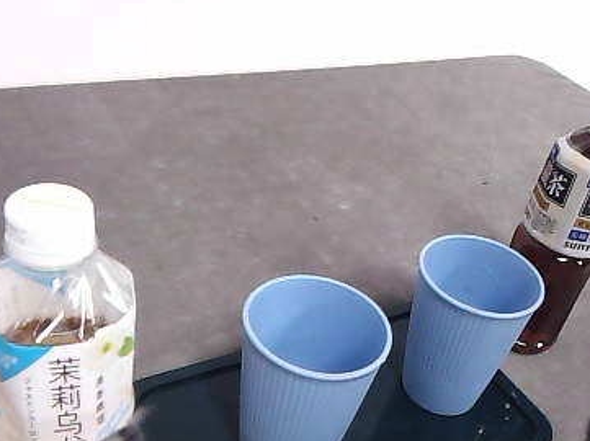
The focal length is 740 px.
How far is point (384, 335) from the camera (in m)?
0.412
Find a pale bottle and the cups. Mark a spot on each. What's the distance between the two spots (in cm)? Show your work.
Pale bottle: at (53, 347), depth ≈ 26.8 cm
Cups: at (309, 378), depth ≈ 37.2 cm
Difference in the image plane ≈ 8.8 cm
Depth difference = 37.2 − 26.8 = 10.4 cm
Total distance = √(difference in the image plane² + depth difference²) = √(8.8² + 10.4²) = 13.6 cm
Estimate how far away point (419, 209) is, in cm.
74.3
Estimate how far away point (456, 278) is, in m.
0.518
